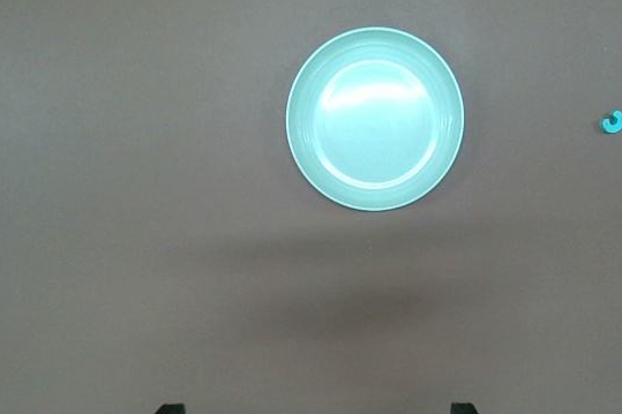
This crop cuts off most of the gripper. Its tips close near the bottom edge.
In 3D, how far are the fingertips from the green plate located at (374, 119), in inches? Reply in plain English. Something like 16.1 inches.
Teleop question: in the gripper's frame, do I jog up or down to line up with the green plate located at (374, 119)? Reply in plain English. Move the gripper up.
